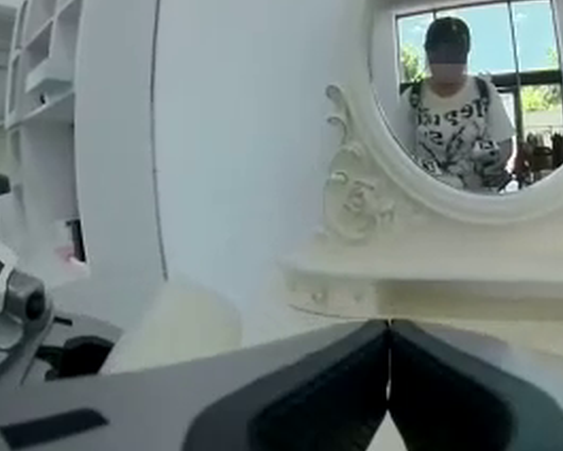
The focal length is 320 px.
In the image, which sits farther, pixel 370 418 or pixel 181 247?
pixel 181 247

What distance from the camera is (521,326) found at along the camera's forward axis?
1.271 ft

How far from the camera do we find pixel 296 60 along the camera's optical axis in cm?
63.8

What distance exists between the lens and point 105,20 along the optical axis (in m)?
0.837

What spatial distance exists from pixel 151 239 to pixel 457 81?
0.995 metres

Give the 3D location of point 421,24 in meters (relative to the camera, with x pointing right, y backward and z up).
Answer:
(0.247, -0.486, 0.378)

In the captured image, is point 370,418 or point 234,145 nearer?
point 370,418

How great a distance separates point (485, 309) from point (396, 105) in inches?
15.77

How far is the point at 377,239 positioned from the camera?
59.3 cm

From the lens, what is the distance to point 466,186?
19.09 inches

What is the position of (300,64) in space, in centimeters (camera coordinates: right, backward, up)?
(2.7, -63.3, 33.6)

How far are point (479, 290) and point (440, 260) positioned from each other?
0.330 feet

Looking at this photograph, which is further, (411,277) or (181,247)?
(181,247)

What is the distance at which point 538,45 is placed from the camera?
37.0 centimetres

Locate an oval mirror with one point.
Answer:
(483, 67)

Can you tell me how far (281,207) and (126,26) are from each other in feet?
2.487

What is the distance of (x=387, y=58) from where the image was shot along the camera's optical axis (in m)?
0.533

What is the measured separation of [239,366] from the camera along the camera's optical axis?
0.086 meters
